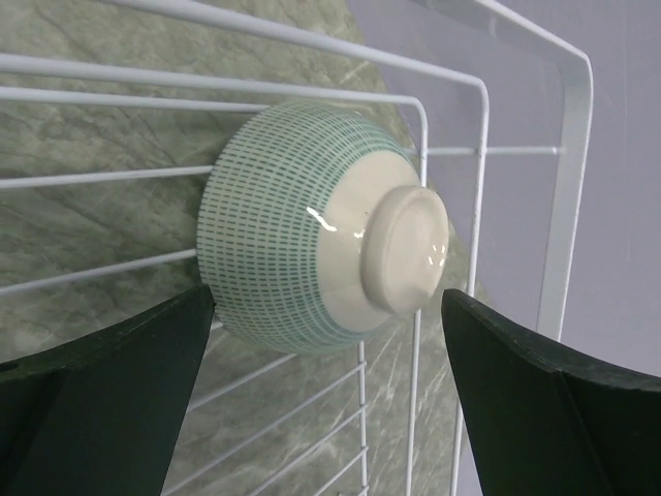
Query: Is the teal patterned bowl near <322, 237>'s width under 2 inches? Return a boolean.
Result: false
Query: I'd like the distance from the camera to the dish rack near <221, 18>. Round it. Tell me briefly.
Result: Approximately 6 inches.
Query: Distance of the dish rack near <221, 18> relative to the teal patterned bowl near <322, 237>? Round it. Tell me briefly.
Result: Best guess: 4 inches.
